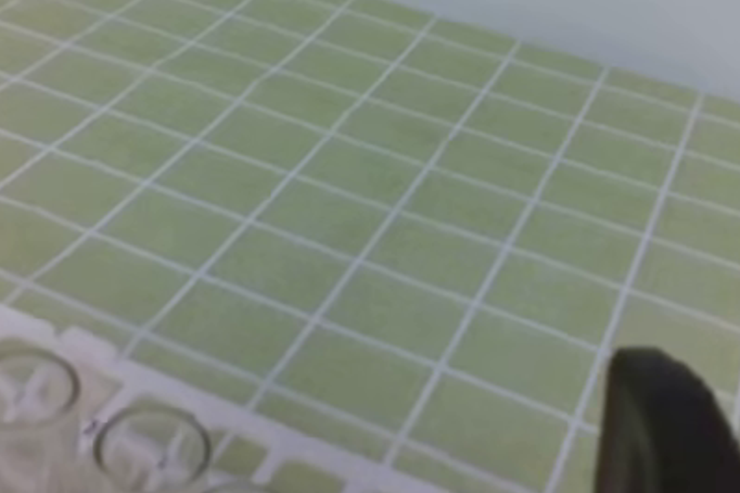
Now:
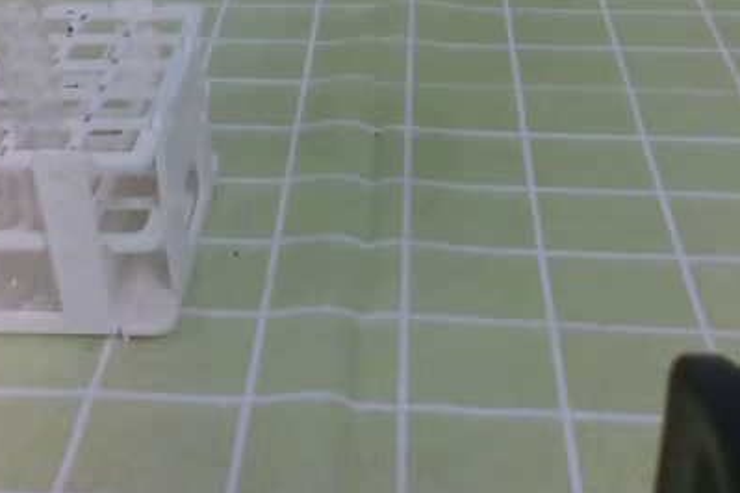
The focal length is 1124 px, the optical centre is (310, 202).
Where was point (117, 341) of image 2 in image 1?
out of view
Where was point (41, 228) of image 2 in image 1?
out of view
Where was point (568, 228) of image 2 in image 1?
out of view
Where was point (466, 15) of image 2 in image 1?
out of view
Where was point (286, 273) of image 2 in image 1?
out of view
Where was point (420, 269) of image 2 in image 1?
out of view
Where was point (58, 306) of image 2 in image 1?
out of view
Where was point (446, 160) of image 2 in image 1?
out of view
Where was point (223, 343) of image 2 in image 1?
out of view
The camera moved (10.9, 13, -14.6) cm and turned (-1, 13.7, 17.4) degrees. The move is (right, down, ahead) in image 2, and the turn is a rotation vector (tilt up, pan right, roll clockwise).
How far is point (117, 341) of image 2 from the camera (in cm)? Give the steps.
Match in image 1: out of view, so can't triangulate
Depth by eye ≈ 35.7 cm
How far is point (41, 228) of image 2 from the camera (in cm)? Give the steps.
Match in image 1: out of view, so can't triangulate
Depth by eye ≈ 33.4 cm
